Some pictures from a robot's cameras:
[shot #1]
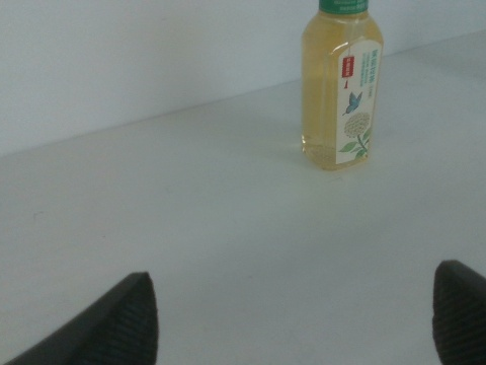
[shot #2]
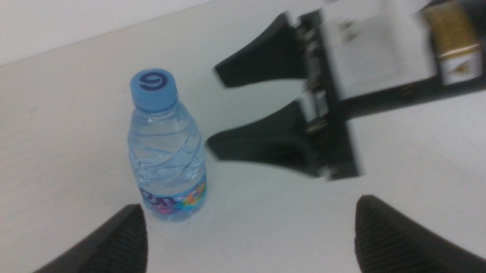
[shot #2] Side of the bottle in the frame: left.
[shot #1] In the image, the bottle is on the right.
